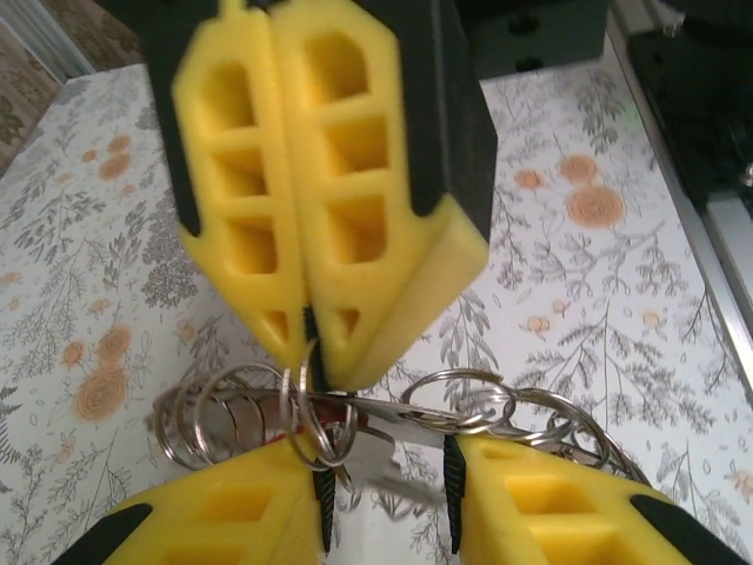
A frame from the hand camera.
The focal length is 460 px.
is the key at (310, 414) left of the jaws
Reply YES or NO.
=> YES
